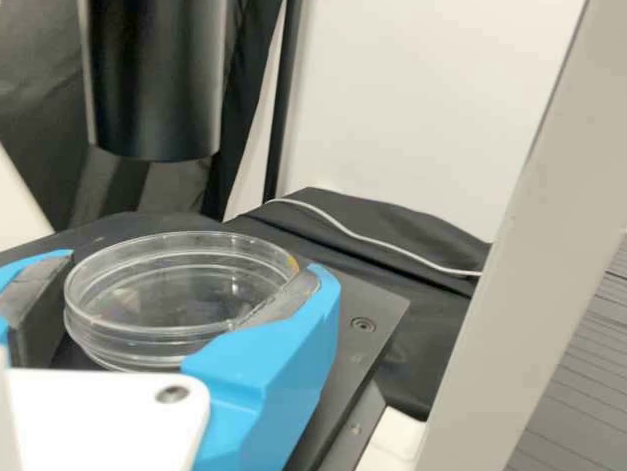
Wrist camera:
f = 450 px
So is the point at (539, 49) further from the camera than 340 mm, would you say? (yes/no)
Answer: yes
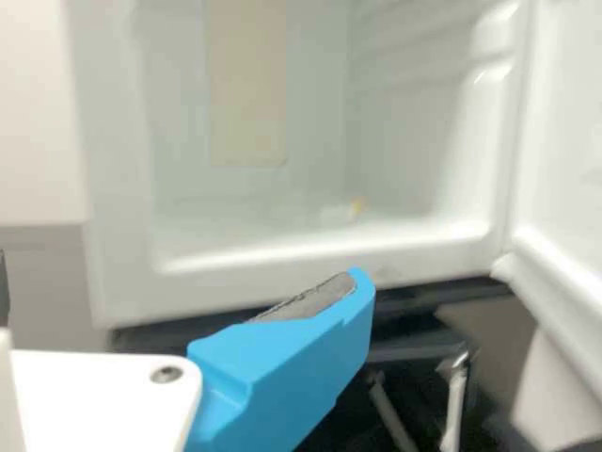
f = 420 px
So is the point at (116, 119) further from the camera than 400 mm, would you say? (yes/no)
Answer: no
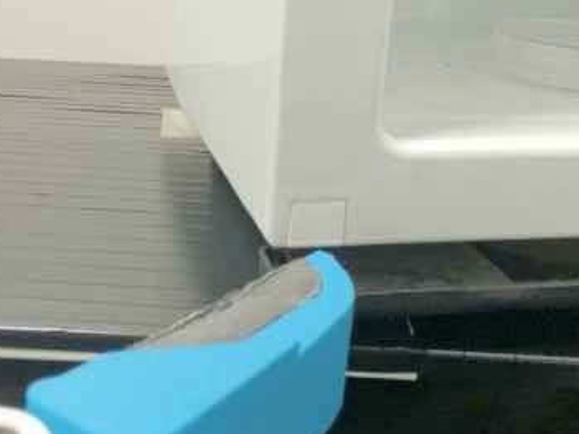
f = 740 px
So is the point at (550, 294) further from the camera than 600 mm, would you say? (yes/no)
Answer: no
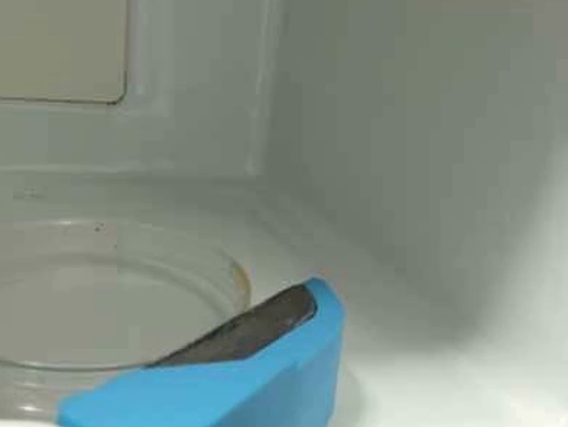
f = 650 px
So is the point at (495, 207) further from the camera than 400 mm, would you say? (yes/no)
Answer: no
